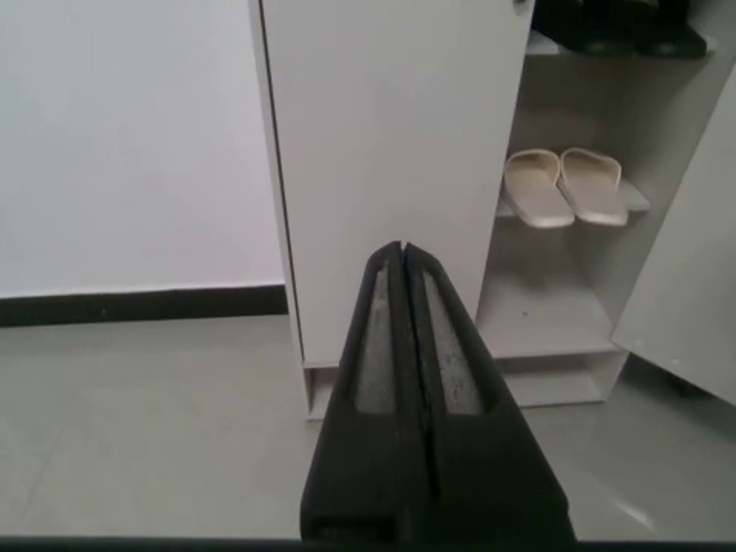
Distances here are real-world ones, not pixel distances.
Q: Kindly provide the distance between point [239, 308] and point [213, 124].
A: 35.7 centimetres
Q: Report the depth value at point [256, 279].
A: 93.5 centimetres
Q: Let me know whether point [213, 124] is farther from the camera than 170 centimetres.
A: Nope
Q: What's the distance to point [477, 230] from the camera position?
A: 58.5 centimetres
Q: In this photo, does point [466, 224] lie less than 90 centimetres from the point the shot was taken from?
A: Yep
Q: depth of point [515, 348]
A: 74.4 centimetres
